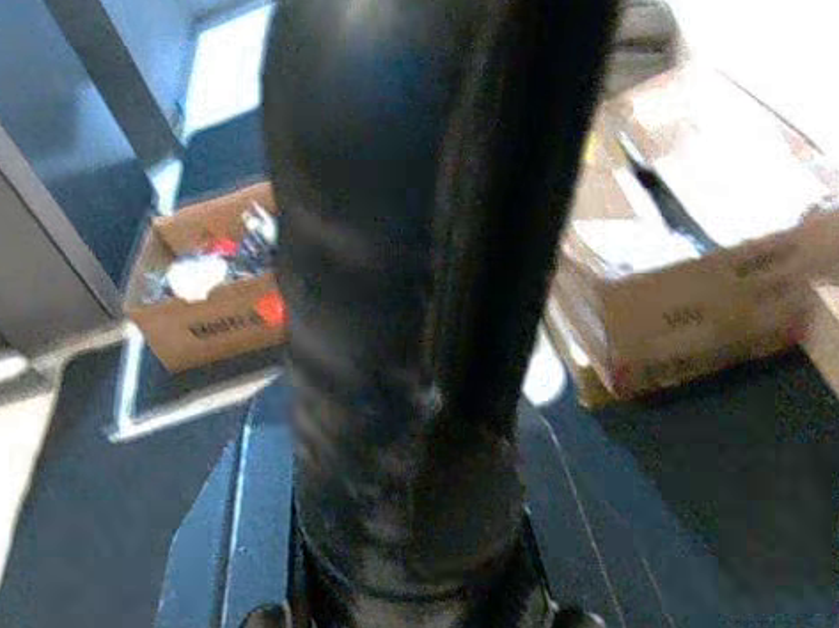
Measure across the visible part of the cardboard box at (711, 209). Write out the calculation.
True size: about 36.1 cm
Edge pixels: (598, 374), (775, 117)
Size in the image = sqrt((775 - 598)^2 + (374 - 117)^2) = 312 px
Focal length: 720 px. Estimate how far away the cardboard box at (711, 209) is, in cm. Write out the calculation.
Depth = focal length * true size / size in the image = 720 * 36.1 / 312 = 83.3 cm
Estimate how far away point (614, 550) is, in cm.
7.1
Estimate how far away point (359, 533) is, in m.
0.06
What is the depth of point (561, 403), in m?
1.00
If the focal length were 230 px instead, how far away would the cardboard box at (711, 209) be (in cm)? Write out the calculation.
Depth = focal length * true size / size in the image = 230 * 36.1 / 312 = 26.6 cm
